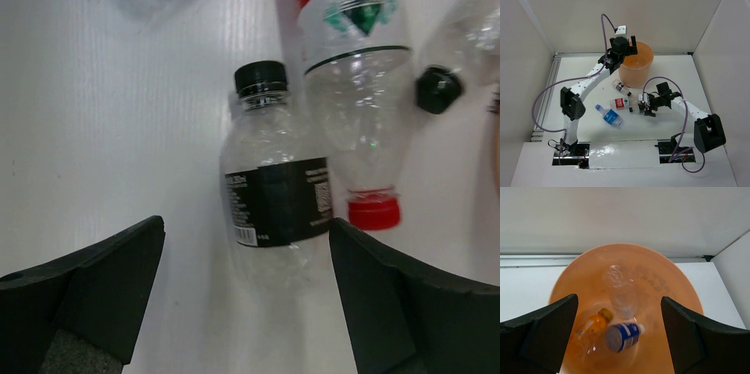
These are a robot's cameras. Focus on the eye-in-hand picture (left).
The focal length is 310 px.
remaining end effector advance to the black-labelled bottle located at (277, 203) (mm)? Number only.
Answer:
15
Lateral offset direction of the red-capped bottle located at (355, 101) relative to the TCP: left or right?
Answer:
right
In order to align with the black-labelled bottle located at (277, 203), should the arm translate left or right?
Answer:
right
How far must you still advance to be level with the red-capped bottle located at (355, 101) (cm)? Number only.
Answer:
6.9
